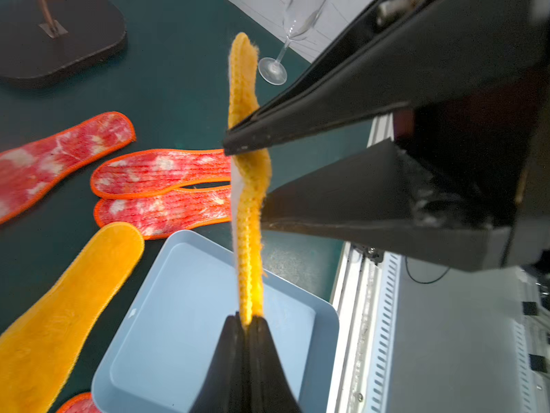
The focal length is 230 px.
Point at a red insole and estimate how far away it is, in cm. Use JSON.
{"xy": [4, 184], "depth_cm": 27.4}
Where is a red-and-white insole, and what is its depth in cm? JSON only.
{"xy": [142, 174], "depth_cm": 33.3}
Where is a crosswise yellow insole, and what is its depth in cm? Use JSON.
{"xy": [18, 377], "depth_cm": 23.2}
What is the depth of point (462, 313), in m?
0.481
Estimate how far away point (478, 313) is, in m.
0.498
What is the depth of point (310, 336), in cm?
35.1
